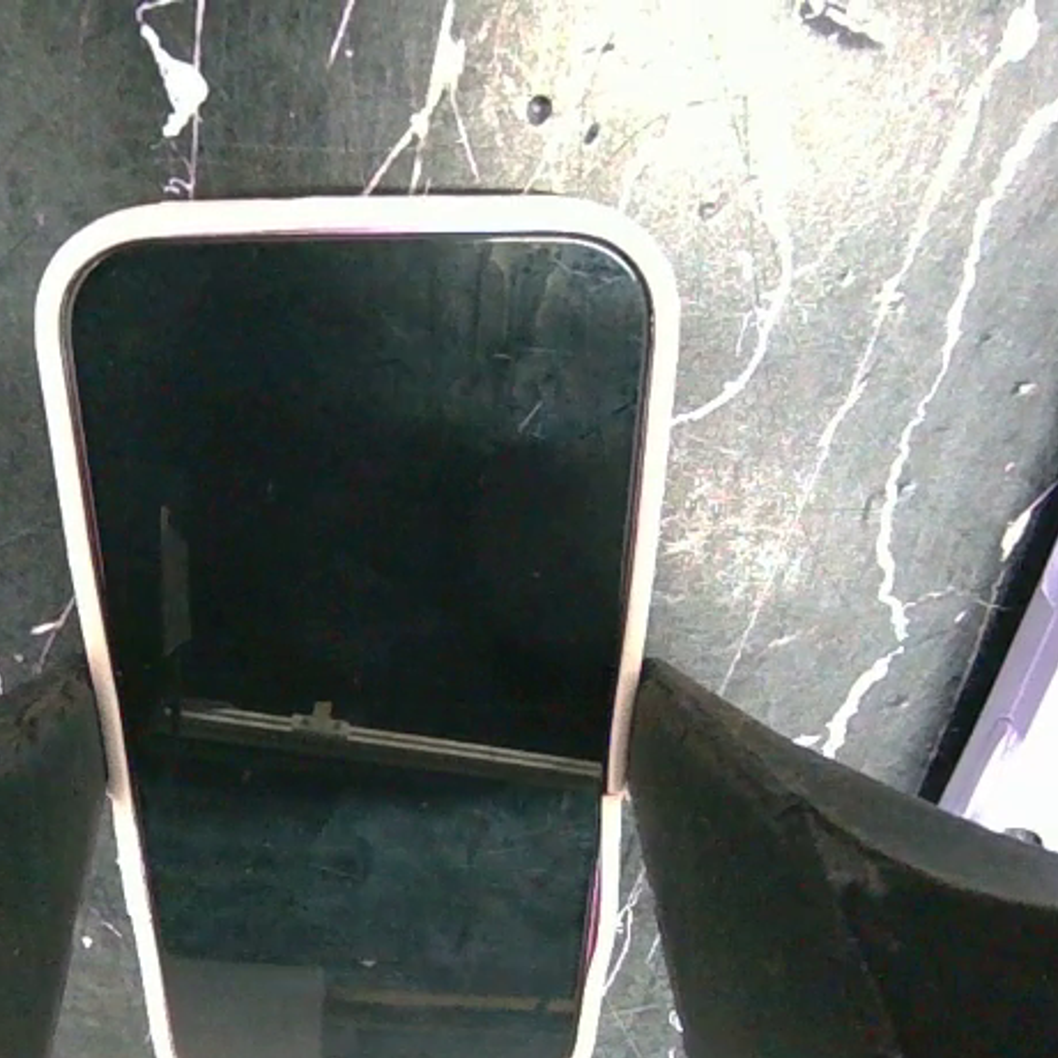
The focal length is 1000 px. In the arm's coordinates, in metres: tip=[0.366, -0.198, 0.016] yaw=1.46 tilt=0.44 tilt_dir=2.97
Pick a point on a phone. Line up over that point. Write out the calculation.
Phone: at (355, 378)
Where the gripper would land: (366, 679)
Gap right in the image: about -0.001 m
Gap up in the image: about 0.048 m
Image right, in the arm's axes = (cos(yaw), sin(yaw)) = (cos(1.46), sin(1.46)) = (0.111, 0.994)
Image up, in the arm's axes = (-sin(yaw), cos(yaw)) = (-0.994, 0.111)
Move = gap right * image right + gap up * image up = -0.001 * (0.111, 0.994) + 0.048 * (-0.994, 0.111) = (-0.048, 0.004) m
Target = tip + move = (0.366, -0.198) + (-0.048, 0.004) = (0.318, -0.194) m
Distance to move = sqrt((-0.048)^2 + 0.004^2) = 0.048 m
Already lined up (within 0.02 m)? 0.048 >= 0.02, so no
